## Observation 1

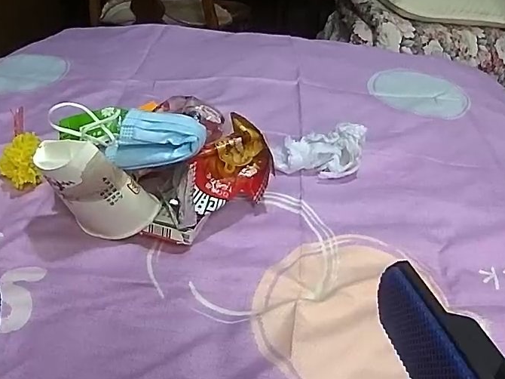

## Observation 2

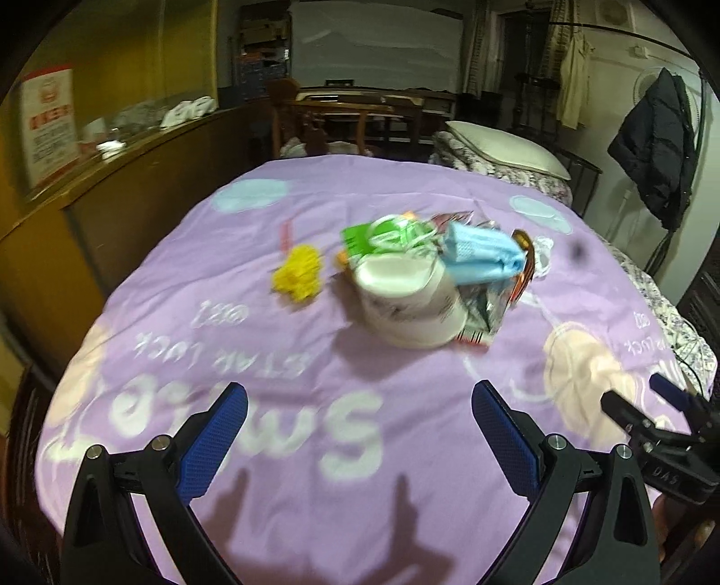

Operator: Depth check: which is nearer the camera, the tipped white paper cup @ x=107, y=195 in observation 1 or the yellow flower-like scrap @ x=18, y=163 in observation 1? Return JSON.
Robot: {"result": "tipped white paper cup"}
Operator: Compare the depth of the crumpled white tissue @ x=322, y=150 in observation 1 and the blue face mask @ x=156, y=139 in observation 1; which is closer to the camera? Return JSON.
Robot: {"result": "blue face mask"}
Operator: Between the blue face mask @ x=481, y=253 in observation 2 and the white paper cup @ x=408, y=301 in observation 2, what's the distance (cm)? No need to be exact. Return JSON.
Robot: {"result_cm": 7}
